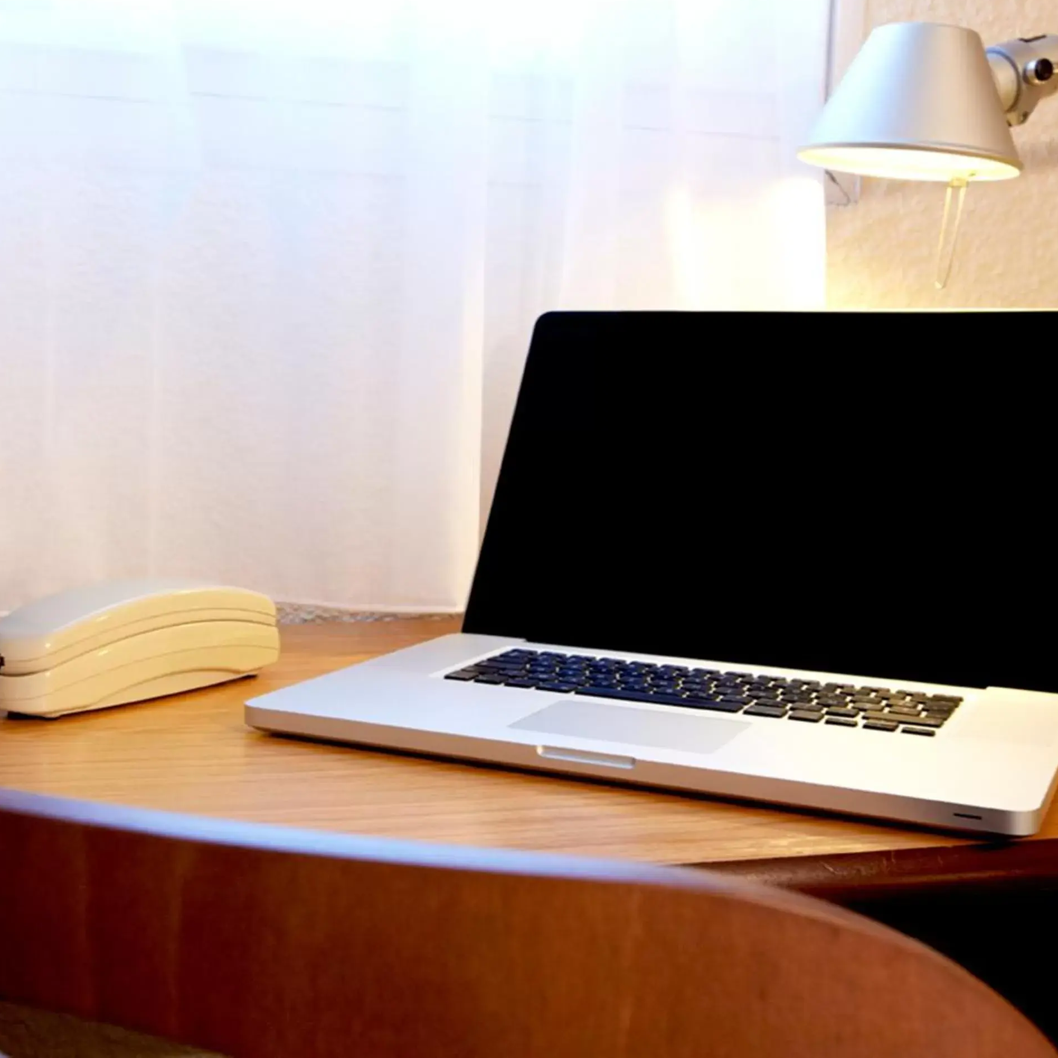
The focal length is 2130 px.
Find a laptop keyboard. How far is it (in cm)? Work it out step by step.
Pixel: (717, 689)
Edges: (445, 674), (948, 714)
Span in pixels = √((948 - 445)² + (714 - 674)²) = 505 px
True span ≈ 26.5 cm
Distance = focal length × true span / span in pixels = 2130 × 26.5 / 505 = 111.8 cm
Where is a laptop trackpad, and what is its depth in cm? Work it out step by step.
Pixel: (633, 726)
Edges: (510, 724), (749, 726)
Span in pixels = √((749 - 510)² + (726 - 724)²) = 239 px
True span ≈ 11.7 cm
Distance = focal length × true span / span in pixels = 2130 × 11.7 / 239 = 104.3 cm
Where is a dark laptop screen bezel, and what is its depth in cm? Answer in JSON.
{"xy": [796, 594], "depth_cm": 122.2}
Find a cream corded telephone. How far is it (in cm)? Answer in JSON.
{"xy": [74, 657], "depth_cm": 110.8}
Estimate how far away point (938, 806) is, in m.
0.935
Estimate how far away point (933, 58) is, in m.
1.334
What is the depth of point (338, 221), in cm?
141.4
